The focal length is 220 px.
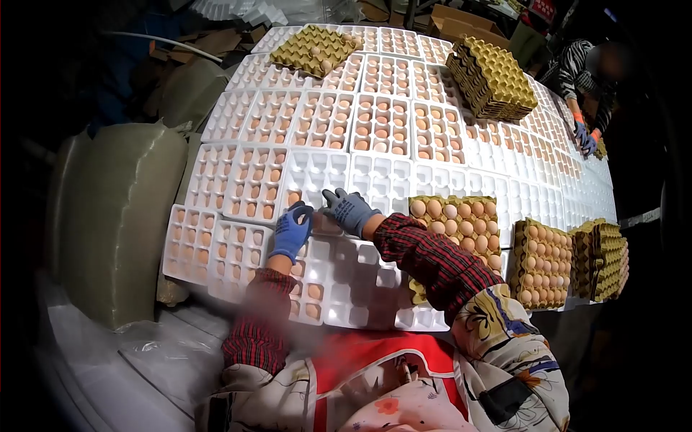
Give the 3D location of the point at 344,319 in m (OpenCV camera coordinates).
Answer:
(0.009, 0.287, 0.568)

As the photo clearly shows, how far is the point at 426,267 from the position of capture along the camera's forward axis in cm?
34.6

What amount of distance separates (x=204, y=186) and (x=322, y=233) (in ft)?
1.477

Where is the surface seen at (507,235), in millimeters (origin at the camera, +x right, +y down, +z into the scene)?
(539, 63, 568)

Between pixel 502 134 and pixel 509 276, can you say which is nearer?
pixel 509 276

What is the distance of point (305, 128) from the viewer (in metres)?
0.694

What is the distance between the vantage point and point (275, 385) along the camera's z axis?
226 millimetres

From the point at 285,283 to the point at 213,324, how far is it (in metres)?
0.714

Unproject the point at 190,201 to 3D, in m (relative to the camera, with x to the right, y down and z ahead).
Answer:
(-0.538, -0.053, 0.656)

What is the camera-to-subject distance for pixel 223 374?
0.749ft

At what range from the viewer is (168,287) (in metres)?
0.572

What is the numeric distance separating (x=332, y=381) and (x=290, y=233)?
0.323 meters

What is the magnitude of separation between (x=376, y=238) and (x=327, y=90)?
56.1cm

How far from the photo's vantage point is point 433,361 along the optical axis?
8.87 inches

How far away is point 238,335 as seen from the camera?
324 mm

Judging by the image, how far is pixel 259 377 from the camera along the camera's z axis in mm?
238

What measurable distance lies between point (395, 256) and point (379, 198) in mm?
254

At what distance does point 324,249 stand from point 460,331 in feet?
1.612

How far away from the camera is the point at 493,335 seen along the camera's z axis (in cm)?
19.5
